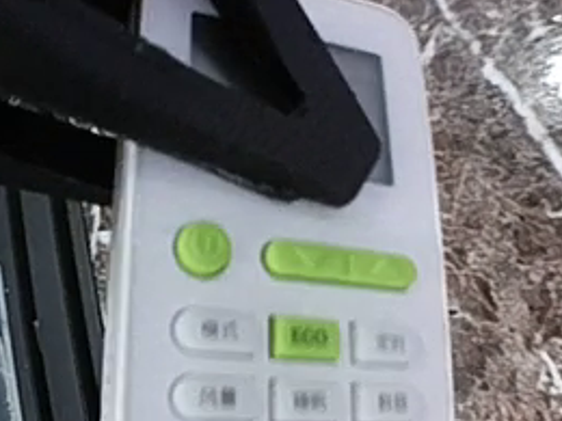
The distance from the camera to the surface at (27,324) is 0.34 m.
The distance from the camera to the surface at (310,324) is 0.11 m.
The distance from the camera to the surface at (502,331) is 0.25 m.
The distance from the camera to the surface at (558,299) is 0.24 m.
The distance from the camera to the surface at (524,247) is 0.25 m.
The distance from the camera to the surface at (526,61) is 0.27 m.
